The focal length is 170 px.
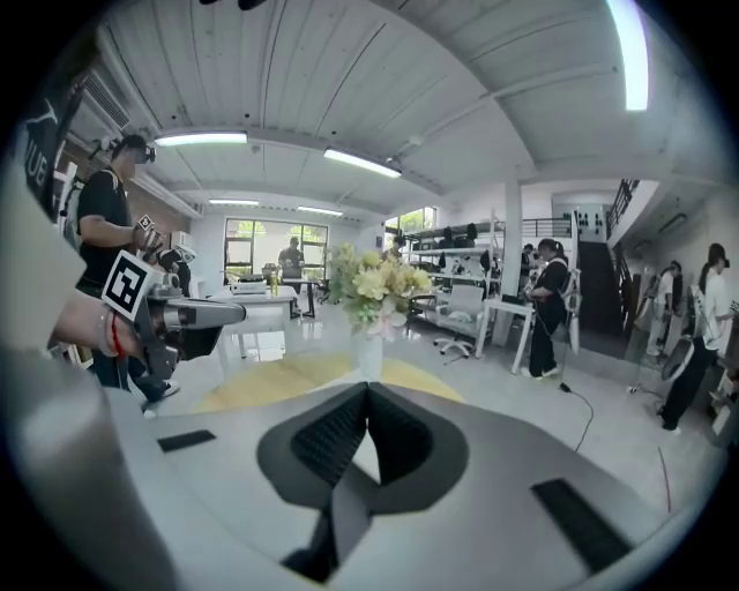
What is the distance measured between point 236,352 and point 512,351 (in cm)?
390.3

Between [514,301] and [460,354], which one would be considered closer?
[514,301]

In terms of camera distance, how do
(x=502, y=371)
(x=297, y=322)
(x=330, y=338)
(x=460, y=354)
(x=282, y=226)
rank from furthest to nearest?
(x=282, y=226), (x=297, y=322), (x=330, y=338), (x=460, y=354), (x=502, y=371)

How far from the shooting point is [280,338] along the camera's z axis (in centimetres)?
232.8

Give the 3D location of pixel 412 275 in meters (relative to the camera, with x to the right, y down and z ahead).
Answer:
(0.078, -0.043, 0.334)

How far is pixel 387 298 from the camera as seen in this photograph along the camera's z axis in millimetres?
321

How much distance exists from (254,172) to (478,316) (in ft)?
14.962

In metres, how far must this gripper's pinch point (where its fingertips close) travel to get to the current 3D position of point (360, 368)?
0.261

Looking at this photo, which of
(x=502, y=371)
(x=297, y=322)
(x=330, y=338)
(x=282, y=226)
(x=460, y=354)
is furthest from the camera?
(x=282, y=226)

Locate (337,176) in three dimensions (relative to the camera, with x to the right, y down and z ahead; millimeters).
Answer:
(-718, -2470, 3079)

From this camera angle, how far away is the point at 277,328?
47.79 inches

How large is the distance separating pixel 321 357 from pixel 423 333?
2.593 meters

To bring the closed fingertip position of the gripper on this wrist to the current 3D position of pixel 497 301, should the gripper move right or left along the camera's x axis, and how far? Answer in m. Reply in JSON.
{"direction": "right", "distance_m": 1.553}

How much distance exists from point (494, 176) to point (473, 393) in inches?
134.90

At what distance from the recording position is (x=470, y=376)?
64.95 inches

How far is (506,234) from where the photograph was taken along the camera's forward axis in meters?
2.275

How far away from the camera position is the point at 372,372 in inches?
13.84

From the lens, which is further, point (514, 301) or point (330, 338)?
point (330, 338)

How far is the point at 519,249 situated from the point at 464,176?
174.2cm

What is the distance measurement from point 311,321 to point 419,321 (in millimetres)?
2221

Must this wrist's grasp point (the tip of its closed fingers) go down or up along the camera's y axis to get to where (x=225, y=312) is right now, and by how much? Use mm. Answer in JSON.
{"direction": "up", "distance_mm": 31}

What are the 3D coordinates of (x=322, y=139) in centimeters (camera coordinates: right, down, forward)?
(-73.4, -231.0, 195.9)

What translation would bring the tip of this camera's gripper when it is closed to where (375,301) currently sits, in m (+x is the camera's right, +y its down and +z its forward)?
(0.012, -0.044, 0.215)

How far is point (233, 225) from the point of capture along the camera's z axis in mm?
4283

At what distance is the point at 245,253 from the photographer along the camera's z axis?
462.6cm

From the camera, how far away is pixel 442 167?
257.2 centimetres

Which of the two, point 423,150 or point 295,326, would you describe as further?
point 295,326
